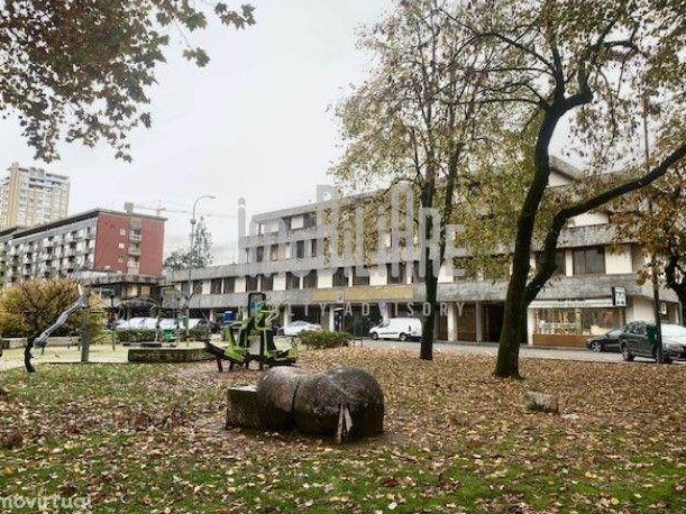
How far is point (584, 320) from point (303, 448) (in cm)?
3654

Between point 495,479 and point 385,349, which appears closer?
point 495,479

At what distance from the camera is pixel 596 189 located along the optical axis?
66.0 ft

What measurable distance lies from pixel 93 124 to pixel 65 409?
5.84m

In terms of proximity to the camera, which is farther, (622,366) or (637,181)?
(622,366)

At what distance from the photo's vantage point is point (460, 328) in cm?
4759

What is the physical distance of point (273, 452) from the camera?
24.2ft

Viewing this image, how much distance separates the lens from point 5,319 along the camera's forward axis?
112 ft

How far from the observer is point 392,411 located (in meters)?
10.5

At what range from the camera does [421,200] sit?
2231 centimetres

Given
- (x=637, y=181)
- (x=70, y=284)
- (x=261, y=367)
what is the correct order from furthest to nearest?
(x=70, y=284)
(x=261, y=367)
(x=637, y=181)

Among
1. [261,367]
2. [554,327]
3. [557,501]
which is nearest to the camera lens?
[557,501]

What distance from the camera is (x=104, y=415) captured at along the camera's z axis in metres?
9.80

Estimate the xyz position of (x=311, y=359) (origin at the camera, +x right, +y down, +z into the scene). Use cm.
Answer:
(-128, 419, 2242)

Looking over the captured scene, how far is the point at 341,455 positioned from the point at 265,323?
1055 centimetres

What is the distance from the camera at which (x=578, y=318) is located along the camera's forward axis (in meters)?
39.6

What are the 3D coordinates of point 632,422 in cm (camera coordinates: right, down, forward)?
(509, 291, 960)

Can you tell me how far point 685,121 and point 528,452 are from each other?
1509 cm

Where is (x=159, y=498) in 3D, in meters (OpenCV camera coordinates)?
(-1.87, 2.47, 5.66)

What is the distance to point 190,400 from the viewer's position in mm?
11757

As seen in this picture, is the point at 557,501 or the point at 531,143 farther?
the point at 531,143

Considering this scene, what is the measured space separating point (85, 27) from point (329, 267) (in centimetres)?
4913

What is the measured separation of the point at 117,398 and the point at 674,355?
24234mm
